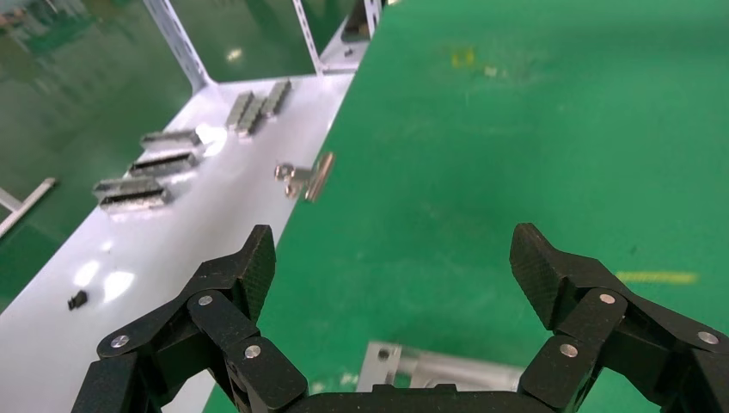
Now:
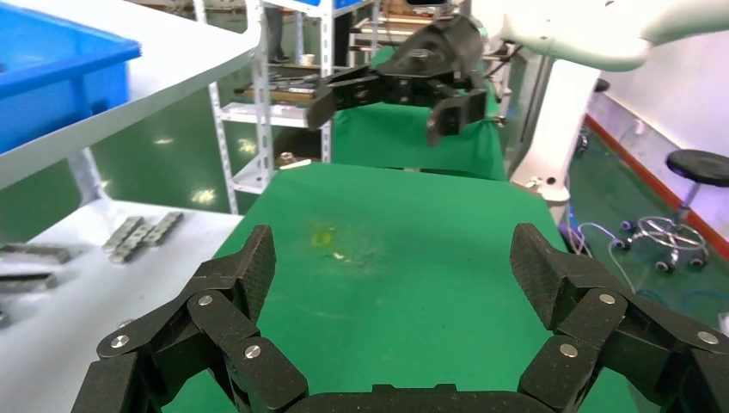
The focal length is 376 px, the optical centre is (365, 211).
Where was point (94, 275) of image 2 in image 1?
[227, 150]
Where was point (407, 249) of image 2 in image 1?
[579, 49]
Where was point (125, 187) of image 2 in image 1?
hidden
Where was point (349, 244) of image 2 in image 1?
[500, 57]
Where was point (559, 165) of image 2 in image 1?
out of view
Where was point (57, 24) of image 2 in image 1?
out of view
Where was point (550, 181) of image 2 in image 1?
out of view
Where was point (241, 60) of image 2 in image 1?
out of view
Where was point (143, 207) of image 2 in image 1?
[250, 84]
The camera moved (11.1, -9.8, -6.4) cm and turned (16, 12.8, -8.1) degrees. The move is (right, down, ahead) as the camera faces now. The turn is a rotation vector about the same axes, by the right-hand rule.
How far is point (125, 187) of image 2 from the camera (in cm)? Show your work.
Same point in image 1: hidden, so can't triangulate
Estimated depth ≈ 229.5 cm
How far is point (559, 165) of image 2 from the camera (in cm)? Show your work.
Same point in image 1: out of view, so can't triangulate
Estimated depth ≈ 182.6 cm
